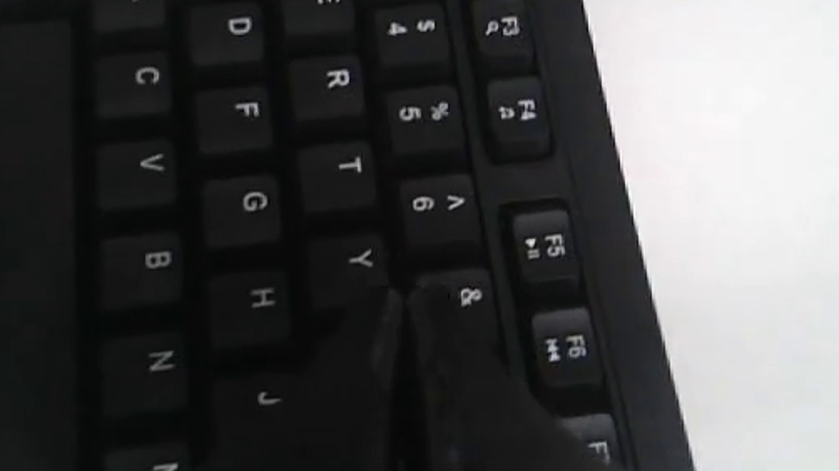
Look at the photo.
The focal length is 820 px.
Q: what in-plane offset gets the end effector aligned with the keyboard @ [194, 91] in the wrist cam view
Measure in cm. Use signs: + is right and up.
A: (-4.1, +2.8)
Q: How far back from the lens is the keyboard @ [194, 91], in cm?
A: 16.7
